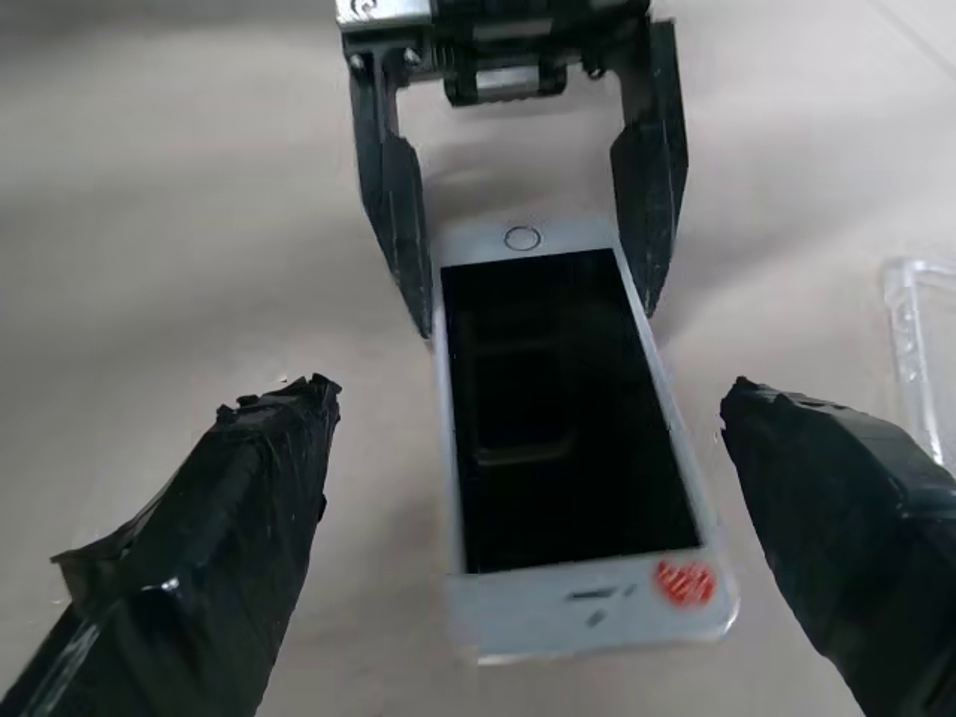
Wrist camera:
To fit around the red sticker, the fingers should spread 10 mm.
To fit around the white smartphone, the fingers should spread 55 mm.
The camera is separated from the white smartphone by 148 mm.
